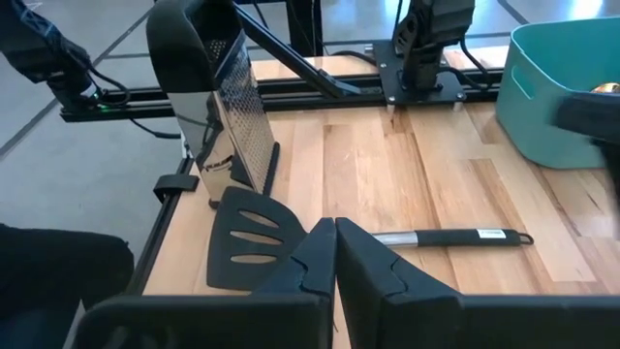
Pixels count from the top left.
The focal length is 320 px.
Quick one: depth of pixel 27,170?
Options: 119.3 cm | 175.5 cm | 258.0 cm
175.5 cm
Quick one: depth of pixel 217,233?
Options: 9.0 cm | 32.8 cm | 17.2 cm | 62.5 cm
32.8 cm
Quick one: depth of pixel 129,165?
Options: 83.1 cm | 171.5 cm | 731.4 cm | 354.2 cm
171.5 cm
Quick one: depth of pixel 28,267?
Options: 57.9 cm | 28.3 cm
57.9 cm
